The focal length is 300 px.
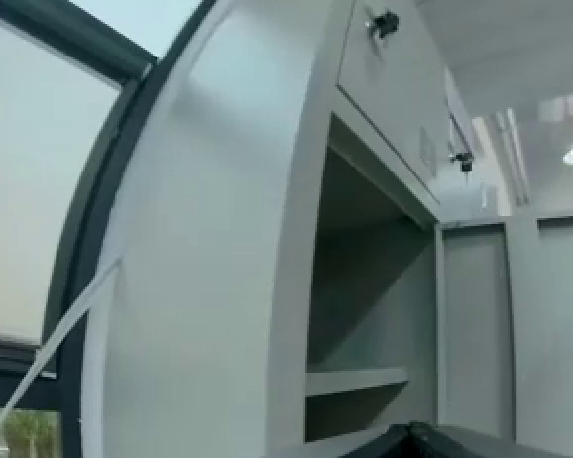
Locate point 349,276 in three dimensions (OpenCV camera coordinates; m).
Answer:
(0.104, 0.080, 0.498)

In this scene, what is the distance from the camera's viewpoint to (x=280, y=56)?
298 mm

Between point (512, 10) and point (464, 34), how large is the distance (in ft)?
1.001

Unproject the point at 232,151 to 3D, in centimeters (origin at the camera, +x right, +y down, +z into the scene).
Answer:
(-4.9, -6.9, 28.1)

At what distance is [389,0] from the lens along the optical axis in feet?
1.320

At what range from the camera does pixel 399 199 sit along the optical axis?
0.343 meters

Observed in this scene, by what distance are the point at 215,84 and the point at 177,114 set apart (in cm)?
14.3

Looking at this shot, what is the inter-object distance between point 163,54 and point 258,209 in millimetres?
941

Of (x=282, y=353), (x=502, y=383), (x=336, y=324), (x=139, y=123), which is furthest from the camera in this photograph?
(x=139, y=123)

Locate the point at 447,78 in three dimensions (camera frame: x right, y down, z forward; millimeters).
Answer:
(330, -354, 583)

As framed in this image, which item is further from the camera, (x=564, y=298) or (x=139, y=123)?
(x=139, y=123)

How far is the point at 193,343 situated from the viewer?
0.739 feet

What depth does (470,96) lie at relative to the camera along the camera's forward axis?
4.965 ft

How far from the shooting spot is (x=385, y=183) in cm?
31.8

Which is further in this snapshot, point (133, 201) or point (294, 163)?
point (133, 201)

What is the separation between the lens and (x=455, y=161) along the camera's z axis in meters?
0.514

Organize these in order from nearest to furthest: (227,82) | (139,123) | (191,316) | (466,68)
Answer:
(191,316), (227,82), (139,123), (466,68)

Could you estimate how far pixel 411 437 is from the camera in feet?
0.268

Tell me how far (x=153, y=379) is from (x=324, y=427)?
1.008ft

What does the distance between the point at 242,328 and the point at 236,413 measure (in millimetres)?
51

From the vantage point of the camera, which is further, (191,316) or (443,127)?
(443,127)

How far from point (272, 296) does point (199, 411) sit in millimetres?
108

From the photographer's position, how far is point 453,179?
47.6cm
